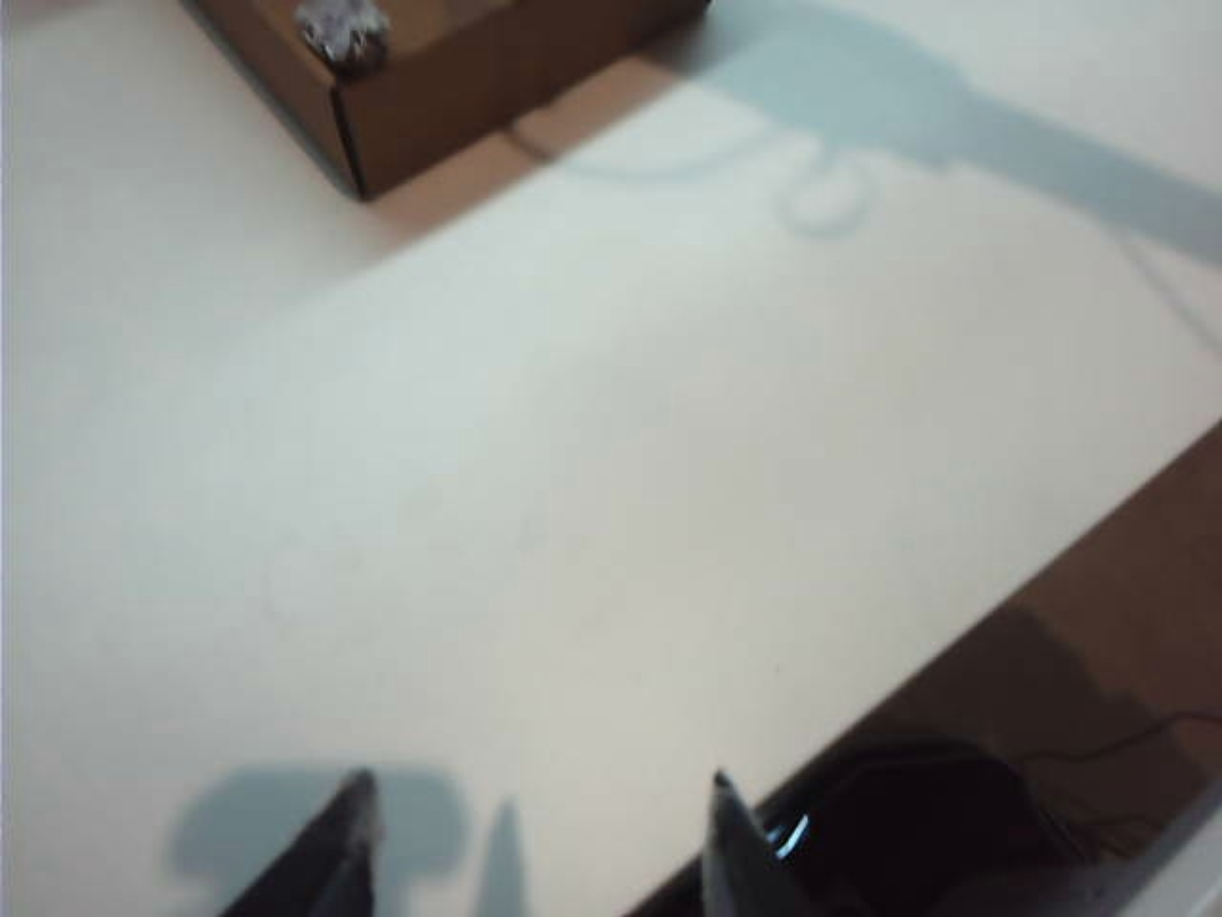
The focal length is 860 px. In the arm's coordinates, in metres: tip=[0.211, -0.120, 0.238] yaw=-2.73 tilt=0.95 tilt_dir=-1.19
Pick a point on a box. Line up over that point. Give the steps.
Box: pixel (468, 65)
Where the gripper would land: (562, 854)
Error right in the image: about -0.052 m
Error up in the image: about 0.292 m
Image right, in the arm's axes = (cos(yaw), sin(yaw)) = (cos(-2.73), sin(-2.73)) = (-0.916, -0.400)
Image up, in the arm's axes = (-sin(yaw), cos(yaw)) = (0.400, -0.916)
Move = error right * image right + error up * image up = -0.052 * (-0.916, -0.400) + 0.292 * (0.400, -0.916) = (0.164, -0.247) m
Target = tip + move = (0.211, -0.120) + (0.164, -0.247) = (0.375, -0.367) m
Distance to move = sqrt(0.164^2 + (-0.247)^2) = 0.296 m
Lined up already (within 0.02 m)? 0.296 >= 0.02, so no
